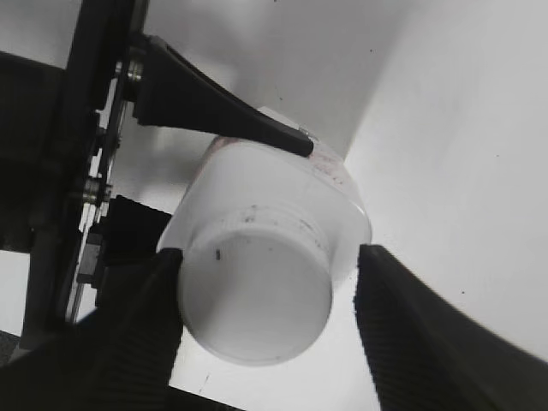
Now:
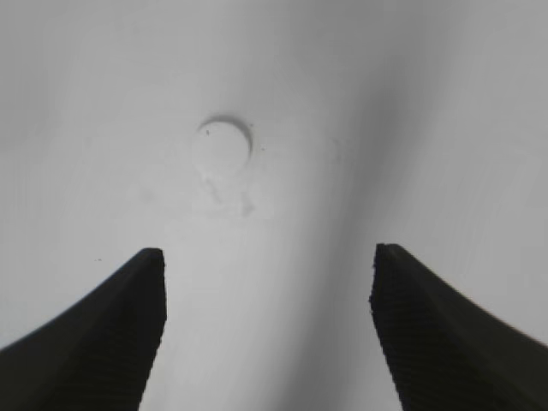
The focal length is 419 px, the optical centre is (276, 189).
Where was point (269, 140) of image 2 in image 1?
out of view
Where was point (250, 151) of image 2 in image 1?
out of view
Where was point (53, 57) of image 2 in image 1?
[488, 51]
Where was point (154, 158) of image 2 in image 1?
out of view
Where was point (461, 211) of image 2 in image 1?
out of view
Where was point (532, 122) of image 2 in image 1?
out of view
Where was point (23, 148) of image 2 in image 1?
[410, 160]
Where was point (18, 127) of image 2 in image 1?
[413, 133]
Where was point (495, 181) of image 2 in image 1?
out of view
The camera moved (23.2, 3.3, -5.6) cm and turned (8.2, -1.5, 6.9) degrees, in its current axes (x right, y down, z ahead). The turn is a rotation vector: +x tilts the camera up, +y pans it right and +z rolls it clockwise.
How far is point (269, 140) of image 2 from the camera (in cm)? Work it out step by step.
In image 1: out of view, so can't triangulate
Estimated depth ≈ 27.4 cm
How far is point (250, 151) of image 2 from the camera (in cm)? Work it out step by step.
In image 1: out of view, so can't triangulate
Estimated depth ≈ 27.5 cm
